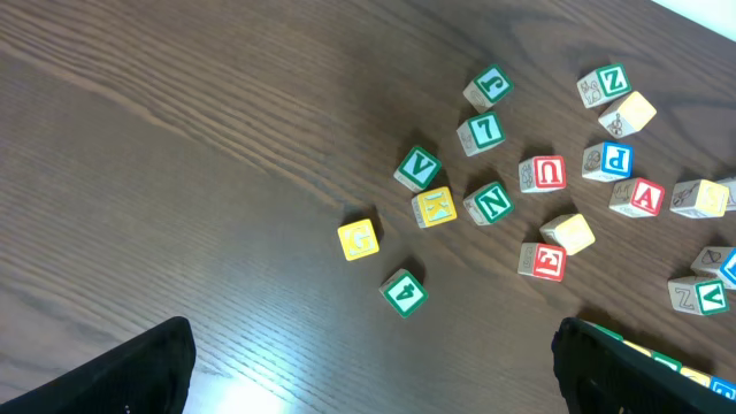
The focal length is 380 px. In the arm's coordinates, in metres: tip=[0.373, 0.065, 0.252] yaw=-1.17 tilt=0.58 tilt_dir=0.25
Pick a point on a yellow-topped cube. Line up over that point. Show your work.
Yellow-topped cube: pixel (359, 240)
Where the gripper would land: (341, 274)
Gap right in the picture ≈ 0.014 m
Gap up in the picture ≈ 0.031 m
Picture right, in the arm's axes = (cos(yaw), sin(yaw)) = (cos(-1.17), sin(-1.17)) = (0.390, -0.921)
Picture up, in the arm's axes = (-sin(yaw), cos(yaw)) = (0.921, 0.390)
Move = gap right × picture right + gap up × picture up = 0.014 × (0.390, -0.921) + 0.031 × (0.921, 0.390) = (0.034, -0.001) m
Target = tip + move = (0.373, 0.065) + (0.034, -0.001) = (0.407, 0.064) m
Length of the move = √(0.034² + (-0.001)²) = 0.034 m
Lined up already (within 0.02 m)? 0.034 ≥ 0.02, so no
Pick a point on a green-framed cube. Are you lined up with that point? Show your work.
Green-framed cube: pixel (418, 170)
Where the gripper would land: (341, 274)
Gap right in the picture ≈ 0.066 m
Gap up in the picture ≈ 0.095 m
Picture right, in the arm's axes = (cos(yaw), sin(yaw)) = (cos(-1.17), sin(-1.17)) = (0.390, -0.921)
Picture up, in the arm's axes = (-sin(yaw), cos(yaw)) = (0.921, 0.390)
Move = gap right × picture right + gap up × picture up = 0.066 × (0.390, -0.921) + 0.095 × (0.921, 0.390) = (0.113, -0.024) m
Target = tip + move = (0.373, 0.065) + (0.113, -0.024) = (0.486, 0.041) m
Length of the move = √(0.113² + (-0.024)²) = 0.116 m
Lined up (within 0.02 m)? 0.116 ≥ 0.02, so no
